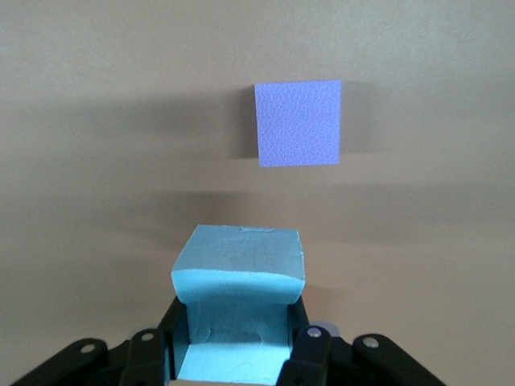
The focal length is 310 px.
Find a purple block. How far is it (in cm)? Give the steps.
Pixel: (298, 112)
Opposite edges: (297, 82), (301, 165)
Span in pixels = sqrt((301 - 297)^2 + (165 - 82)^2) = 83 px
Real span: about 5.6 cm
Depth = focal length * real span / span in pixels = 310 * 5.6 / 83 = 20.9 cm
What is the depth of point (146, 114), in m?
0.278
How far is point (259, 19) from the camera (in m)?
0.245
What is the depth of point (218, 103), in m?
0.270
